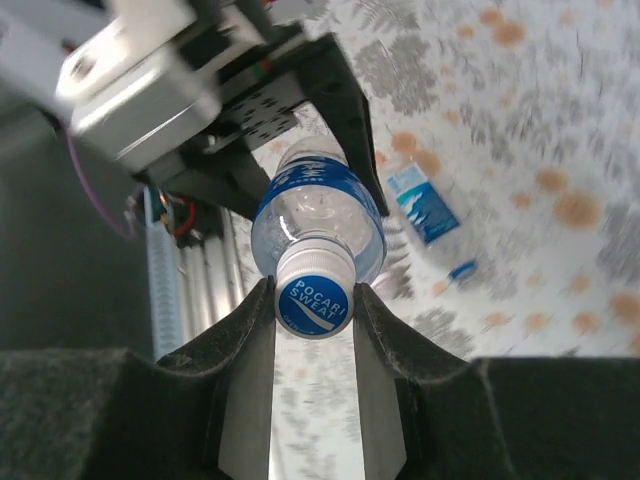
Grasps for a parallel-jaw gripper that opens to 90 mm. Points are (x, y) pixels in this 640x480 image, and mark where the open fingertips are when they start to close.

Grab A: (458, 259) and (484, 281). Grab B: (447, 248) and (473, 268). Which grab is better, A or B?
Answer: A

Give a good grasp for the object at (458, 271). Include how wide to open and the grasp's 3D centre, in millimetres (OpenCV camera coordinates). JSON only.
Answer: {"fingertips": [[453, 266], [470, 290]], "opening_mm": 31, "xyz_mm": [146, 41, 409]}

